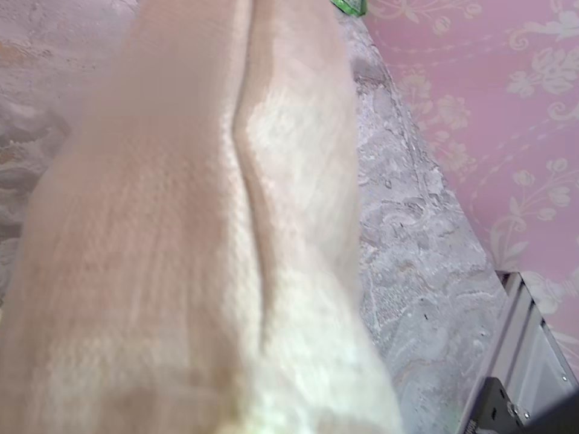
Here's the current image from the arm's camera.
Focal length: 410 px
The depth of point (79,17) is 0.272 m.
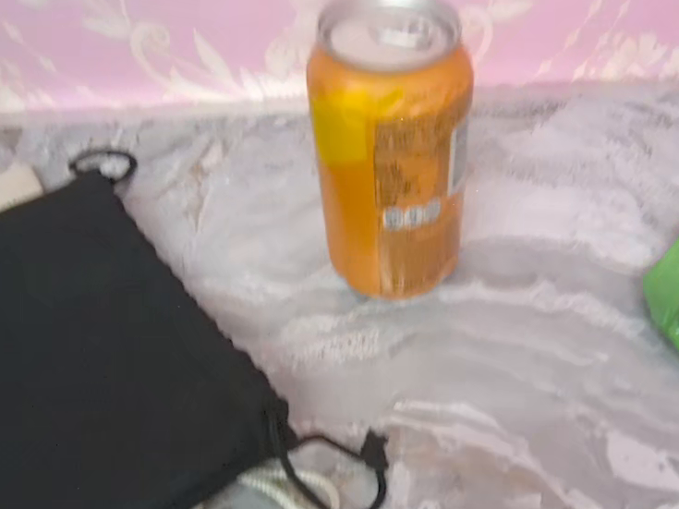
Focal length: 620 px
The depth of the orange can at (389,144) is 0.235 m.
